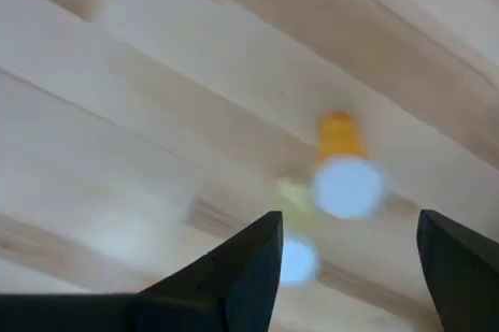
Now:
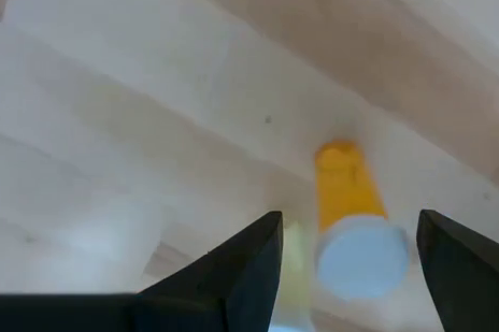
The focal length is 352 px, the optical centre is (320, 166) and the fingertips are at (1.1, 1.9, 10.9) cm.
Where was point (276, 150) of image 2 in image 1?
[288, 120]
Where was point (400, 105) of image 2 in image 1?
[386, 85]
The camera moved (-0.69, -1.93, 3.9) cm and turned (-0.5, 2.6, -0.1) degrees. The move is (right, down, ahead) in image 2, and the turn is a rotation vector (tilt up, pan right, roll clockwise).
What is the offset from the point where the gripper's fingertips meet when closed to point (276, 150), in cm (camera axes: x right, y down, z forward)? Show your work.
Same point in image 1: (288, 120)
Lens distortion: small
With the camera's turn undone = (288, 120) rotated by (0.5, -2.6, 0.1) degrees = (272, 117)
Shift in y = 117 - 150 = -33 px
Pixels from centre = 117 - 166 = -49 px
Depth = (focal length * move down - pixels from centre * move ahead) / shift = (352 * (-1.93) - (-49) * 3.9) / (-33) = (-679.36 - (-191.1)) / (-33) = -488.26 / (-33) = 14.8 cm
Right of the camera = (x - centre x) * depth / focal length = (276 - 320) * 14.8 / 352 = -1.9 cm
Down from the camera = (y - centre y) * depth / focal length = (150 - 166) * 14.8 / 352 = -0.7 cm
From the fingertips = (right, down, depth) - fingertips = (-1.9, -0.7, 14.8) - (1.1, 1.9, 10.9) = (-3.0, -2.6, 3.9) cm
Between the fingers? no
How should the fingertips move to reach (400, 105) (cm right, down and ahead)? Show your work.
Same point in image 1: (386, 85)
Lens distortion: small
With the camera's turn undone = (386, 85) rotated by (0.5, -2.6, 0.1) degrees = (370, 82)
Shift in x = 370 - 400 = -30 px
Pixels from centre = 370 - 320 = 50 px
Depth = (focal length * move right - pixels from centre * move ahead) / shift = (352 * (-0.69) - 50 * 3.9) / (-30) = (-242.88 - 195) / (-30) = -437.88 / (-30) = 14.6 cm
Right of the camera = (x - centre x) * depth / focal length = (400 - 320) * 14.6 / 352 = 3.3 cm
Down from the camera = (y - centre y) * depth / focal length = (105 - 166) * 14.6 / 352 = -2.5 cm
From the fingertips = (right, down, depth) - fingertips = (3.3, -2.5, 14.6) - (1.1, 1.9, 10.9) = (2.2, -4.4, 3.7) cm
Between the fingers? no
